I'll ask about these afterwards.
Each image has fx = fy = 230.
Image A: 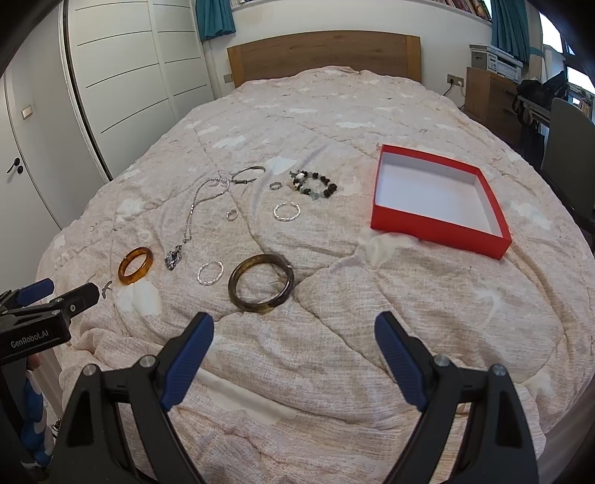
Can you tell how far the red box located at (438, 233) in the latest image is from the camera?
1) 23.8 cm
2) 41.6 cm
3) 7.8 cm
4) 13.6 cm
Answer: 1)
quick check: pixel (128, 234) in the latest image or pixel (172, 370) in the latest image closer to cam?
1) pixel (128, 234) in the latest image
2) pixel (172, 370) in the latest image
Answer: 2)
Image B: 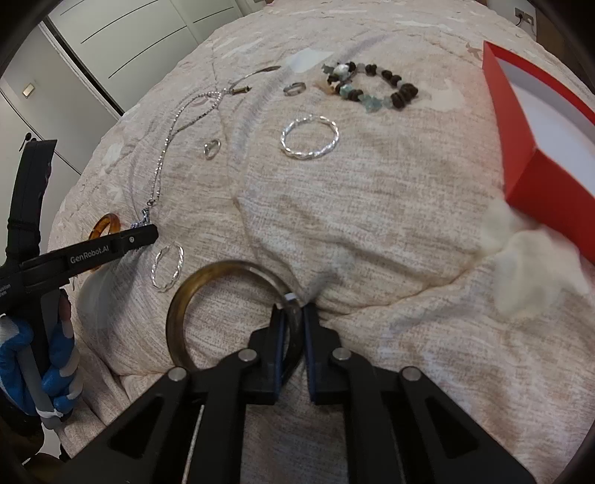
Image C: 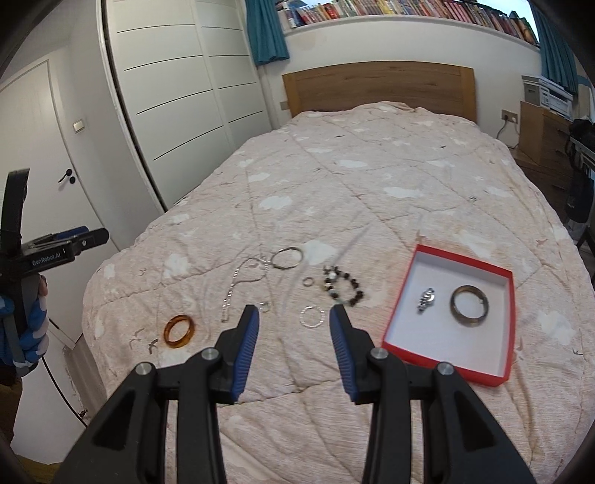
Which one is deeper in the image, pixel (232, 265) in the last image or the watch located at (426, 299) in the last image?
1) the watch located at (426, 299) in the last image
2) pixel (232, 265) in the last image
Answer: 2)
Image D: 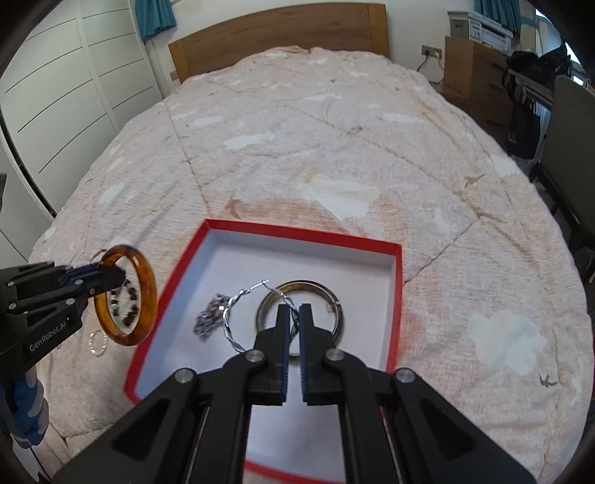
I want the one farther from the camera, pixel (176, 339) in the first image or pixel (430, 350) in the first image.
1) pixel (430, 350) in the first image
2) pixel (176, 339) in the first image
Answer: 1)
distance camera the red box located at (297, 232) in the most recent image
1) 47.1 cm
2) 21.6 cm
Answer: 2)
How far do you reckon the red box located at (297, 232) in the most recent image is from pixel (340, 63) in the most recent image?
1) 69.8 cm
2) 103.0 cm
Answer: 2)
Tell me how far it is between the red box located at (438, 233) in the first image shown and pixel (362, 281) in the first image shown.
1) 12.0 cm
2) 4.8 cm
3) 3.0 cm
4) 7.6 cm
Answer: 1)
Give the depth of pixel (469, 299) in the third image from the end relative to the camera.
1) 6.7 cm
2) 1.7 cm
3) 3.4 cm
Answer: 1)
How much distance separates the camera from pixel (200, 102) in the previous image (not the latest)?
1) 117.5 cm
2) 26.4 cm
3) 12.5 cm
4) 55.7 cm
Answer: 1)
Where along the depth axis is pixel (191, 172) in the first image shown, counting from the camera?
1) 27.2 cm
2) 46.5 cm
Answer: 2)
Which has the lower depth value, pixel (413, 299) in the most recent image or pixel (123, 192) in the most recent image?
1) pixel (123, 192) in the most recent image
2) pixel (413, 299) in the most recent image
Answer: 2)
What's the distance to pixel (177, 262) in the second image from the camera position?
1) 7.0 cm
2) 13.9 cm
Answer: 2)
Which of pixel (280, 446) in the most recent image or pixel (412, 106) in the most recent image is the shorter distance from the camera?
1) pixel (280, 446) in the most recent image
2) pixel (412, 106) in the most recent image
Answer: 1)
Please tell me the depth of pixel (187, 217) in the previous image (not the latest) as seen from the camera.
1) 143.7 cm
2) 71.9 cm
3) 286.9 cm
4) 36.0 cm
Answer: 2)
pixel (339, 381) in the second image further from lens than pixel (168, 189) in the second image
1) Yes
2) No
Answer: 2)
